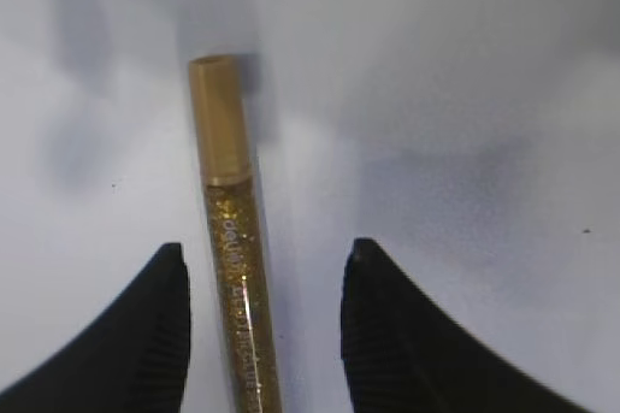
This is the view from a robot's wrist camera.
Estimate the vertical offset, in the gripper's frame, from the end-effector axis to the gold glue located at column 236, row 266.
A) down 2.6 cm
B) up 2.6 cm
A) down 2.6 cm
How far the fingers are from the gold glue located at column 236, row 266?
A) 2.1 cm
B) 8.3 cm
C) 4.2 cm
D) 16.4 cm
C) 4.2 cm
